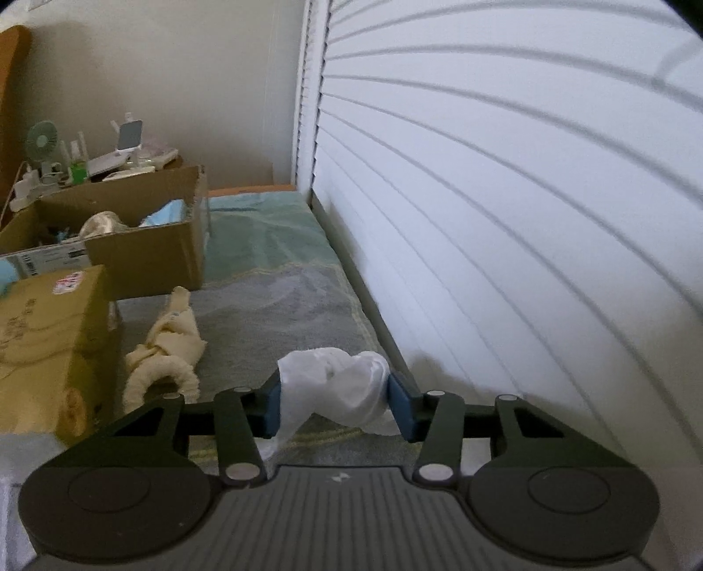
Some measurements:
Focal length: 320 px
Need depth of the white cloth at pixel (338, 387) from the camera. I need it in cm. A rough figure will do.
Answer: 14
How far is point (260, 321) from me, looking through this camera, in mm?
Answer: 222
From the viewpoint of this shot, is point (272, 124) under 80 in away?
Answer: yes
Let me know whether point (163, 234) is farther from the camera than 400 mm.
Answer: no
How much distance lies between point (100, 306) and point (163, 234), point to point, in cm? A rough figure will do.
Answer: 7
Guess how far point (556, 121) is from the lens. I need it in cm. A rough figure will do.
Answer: 8
